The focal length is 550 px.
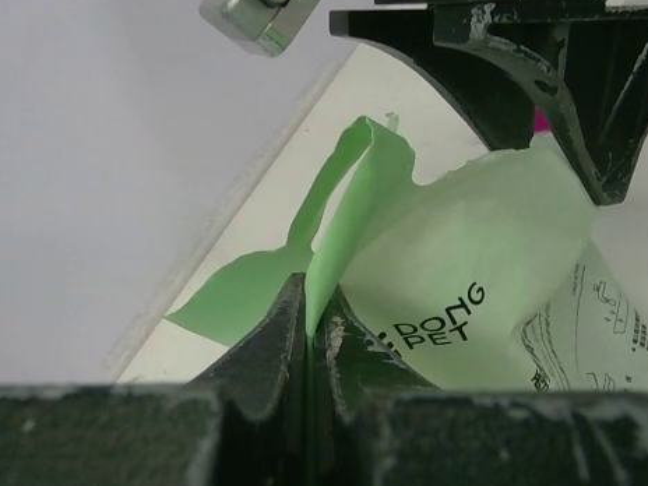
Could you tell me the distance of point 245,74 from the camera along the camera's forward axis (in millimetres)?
701

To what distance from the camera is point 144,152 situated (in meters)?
0.649

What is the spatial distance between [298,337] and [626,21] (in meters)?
0.163

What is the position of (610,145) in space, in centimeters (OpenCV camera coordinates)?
(10.9, -3.7, 20.6)

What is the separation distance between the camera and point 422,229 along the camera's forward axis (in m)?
0.136

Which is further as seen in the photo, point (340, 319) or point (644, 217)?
point (644, 217)

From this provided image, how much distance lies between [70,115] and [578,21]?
556mm

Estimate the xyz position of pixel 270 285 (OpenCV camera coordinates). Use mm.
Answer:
(-17, 13, 172)

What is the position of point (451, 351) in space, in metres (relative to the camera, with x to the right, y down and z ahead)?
(0.034, 0.028, 0.146)

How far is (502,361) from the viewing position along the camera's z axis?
14.7 cm

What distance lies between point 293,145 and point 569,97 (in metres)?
0.575

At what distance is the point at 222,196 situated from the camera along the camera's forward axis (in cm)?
72.3

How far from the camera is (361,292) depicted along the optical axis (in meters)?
0.138

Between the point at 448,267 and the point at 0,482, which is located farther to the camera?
the point at 448,267

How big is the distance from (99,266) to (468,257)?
0.595 meters

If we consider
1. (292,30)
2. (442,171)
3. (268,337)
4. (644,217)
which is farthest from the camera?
(442,171)

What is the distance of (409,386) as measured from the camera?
7.7 centimetres

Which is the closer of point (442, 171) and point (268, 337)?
point (268, 337)

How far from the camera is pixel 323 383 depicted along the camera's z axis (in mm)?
81

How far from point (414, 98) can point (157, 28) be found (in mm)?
312

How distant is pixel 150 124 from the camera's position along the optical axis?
25.37 inches

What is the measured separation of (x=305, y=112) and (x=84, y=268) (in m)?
0.355

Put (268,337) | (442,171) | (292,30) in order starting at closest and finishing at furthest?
(268,337) → (292,30) → (442,171)
